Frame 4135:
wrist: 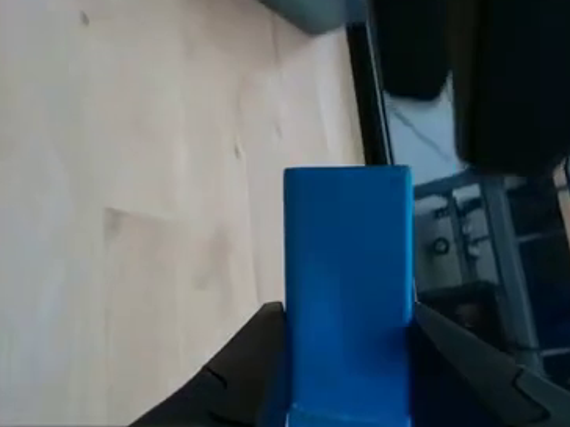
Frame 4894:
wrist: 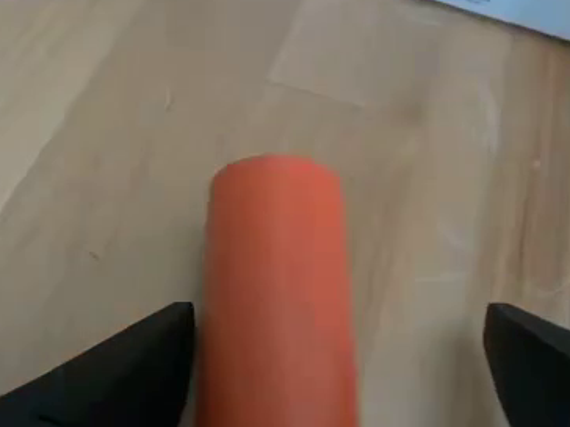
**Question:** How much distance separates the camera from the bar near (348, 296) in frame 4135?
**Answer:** 0.3 feet

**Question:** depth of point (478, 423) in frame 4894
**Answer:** 0.3 feet

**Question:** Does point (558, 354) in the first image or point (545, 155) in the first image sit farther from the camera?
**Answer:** point (558, 354) in the first image

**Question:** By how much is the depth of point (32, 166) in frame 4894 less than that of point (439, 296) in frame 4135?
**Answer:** 7.5 feet

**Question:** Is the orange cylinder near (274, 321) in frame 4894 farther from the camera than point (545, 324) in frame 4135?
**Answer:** no

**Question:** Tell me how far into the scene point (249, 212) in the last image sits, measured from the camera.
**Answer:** 0.3 feet

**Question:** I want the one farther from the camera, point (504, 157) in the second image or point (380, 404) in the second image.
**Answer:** point (504, 157) in the second image

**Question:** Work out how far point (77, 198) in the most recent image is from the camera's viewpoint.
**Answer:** 0.4 feet

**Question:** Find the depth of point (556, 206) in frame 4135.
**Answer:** 7.8 feet

